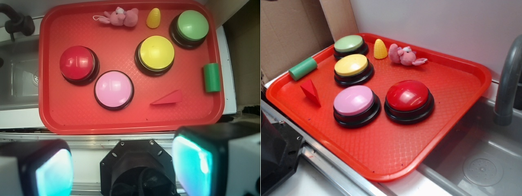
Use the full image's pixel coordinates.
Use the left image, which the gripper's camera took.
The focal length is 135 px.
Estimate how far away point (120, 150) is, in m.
0.277
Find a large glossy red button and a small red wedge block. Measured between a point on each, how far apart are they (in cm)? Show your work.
Large glossy red button: pixel (78, 63), depth ≈ 27.0 cm
Small red wedge block: pixel (168, 99), depth ≈ 28.0 cm
Gap in the image plane ≈ 19.8 cm
Depth gap = 28.0 - 27.0 = 1.0 cm
Distance = √(gap in the image plane² + depth gap²) = √(19.8² + 1.0²) = 19.8 cm
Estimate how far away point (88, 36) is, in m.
0.311
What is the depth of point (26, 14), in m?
0.302
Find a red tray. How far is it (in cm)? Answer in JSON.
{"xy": [73, 118], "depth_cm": 30.2}
